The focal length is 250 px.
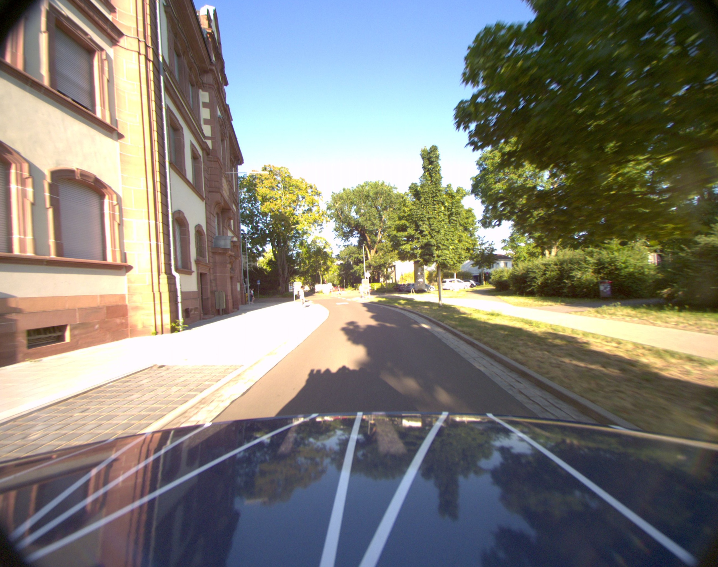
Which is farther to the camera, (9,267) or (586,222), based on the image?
(9,267)

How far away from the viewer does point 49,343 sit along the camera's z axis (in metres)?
6.42

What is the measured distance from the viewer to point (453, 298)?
21395 mm

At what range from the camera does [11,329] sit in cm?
557

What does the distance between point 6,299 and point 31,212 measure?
2095 millimetres

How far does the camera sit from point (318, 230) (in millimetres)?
44645

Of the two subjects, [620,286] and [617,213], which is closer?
[617,213]

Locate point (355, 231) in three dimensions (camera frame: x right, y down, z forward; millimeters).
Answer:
(-1126, -12196, 56152)

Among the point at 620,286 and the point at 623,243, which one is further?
the point at 620,286

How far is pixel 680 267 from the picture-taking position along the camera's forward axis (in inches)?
320

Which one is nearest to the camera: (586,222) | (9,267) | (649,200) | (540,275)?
(649,200)

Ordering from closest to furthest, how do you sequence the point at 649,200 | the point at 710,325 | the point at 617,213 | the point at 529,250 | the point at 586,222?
the point at 649,200 < the point at 617,213 < the point at 586,222 < the point at 529,250 < the point at 710,325

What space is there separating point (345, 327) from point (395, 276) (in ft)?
164

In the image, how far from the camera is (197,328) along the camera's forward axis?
427 inches

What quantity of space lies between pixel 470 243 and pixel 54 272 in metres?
23.1

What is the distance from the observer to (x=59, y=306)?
21.2ft

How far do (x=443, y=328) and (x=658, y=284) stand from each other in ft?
23.6

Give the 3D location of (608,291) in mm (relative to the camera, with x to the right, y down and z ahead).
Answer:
(10668, 235, 10825)

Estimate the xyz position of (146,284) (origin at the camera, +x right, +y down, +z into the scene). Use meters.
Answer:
(-7.21, -0.05, 8.51)

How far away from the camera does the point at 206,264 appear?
47.6ft

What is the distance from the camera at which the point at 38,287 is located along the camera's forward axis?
20.0ft

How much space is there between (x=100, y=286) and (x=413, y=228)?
41.1 ft

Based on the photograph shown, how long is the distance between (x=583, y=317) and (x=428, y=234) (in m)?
7.13
